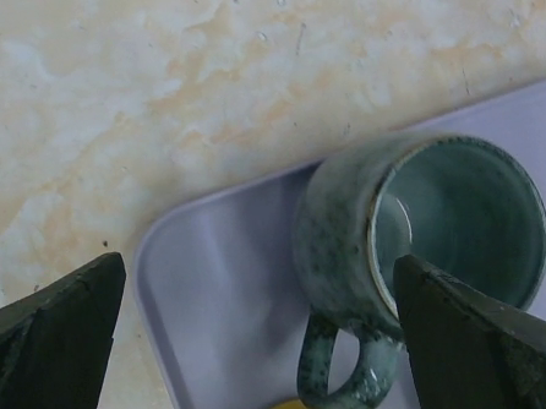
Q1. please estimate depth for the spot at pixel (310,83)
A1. Approximately 26.3 cm

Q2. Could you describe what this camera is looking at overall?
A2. A speckled grey-green mug lies on its side in a pale lavender-grey tray, with part of something yellow showing at the bottom edge. The tray rests on a cream and tan mottled surface. Two dark gripper fingers reach in from the lower corners, the right one overlapping the mug's opening.

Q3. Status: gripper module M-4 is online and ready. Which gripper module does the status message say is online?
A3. Module M-4

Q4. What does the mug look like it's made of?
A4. It looks like glazed ceramic with a speckled finish.

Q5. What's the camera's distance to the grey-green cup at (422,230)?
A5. Approximately 25.3 cm

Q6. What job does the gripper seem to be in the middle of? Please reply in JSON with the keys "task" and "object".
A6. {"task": "picking up or placing a mug at a tray", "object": "grey-green mug"}

